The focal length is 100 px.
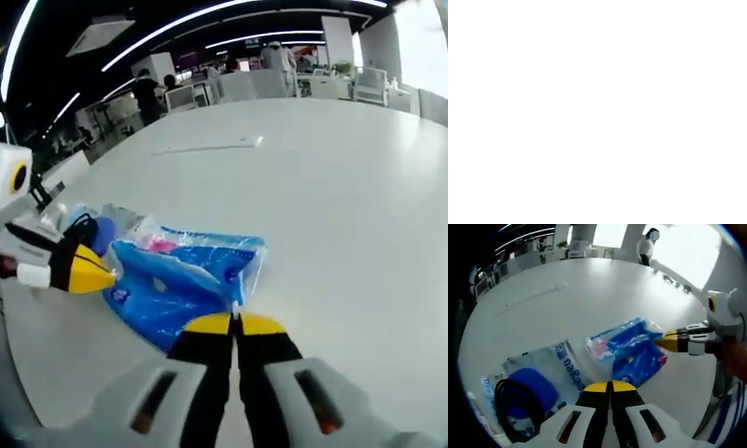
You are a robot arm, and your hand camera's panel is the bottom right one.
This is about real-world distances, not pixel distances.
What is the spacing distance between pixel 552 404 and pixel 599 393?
0.251 feet

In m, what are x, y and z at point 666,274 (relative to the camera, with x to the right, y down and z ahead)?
(1.180, -1.267, 1.370)

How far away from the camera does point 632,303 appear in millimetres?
280

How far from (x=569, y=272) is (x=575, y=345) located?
424 mm

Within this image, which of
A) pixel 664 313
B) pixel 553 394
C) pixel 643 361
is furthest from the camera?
pixel 664 313

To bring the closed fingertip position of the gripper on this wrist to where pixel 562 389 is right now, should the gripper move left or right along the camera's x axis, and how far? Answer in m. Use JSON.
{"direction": "left", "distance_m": 0.058}

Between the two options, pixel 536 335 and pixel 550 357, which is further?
pixel 536 335

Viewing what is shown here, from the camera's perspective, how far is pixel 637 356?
0.511ft

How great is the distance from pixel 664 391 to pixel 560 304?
302mm

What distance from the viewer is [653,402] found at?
5.07 inches

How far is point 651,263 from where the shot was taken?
1.510 metres

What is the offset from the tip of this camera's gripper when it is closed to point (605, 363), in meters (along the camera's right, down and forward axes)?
(0.001, -0.018, 0.003)

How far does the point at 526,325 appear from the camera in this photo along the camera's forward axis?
0.549 ft

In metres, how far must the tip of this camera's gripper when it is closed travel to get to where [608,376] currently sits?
0.005

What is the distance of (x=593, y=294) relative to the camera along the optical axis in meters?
0.271

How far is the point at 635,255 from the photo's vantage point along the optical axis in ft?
3.162

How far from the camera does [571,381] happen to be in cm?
11.7

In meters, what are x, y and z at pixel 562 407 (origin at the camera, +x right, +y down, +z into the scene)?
(-0.059, 0.090, 0.098)

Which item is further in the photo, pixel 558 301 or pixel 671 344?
pixel 558 301

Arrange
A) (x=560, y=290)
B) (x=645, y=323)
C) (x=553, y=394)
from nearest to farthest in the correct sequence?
(x=553, y=394) → (x=645, y=323) → (x=560, y=290)

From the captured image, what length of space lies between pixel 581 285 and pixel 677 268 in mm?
2031

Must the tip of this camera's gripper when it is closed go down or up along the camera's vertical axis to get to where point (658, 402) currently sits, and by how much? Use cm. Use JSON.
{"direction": "down", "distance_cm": 5.9}

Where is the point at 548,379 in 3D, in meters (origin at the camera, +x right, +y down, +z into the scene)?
(-0.082, 0.057, 0.115)

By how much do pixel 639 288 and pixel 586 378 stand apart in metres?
0.408

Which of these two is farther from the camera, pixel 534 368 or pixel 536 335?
pixel 536 335

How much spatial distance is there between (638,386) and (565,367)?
114 mm

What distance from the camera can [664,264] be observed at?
1.316 metres
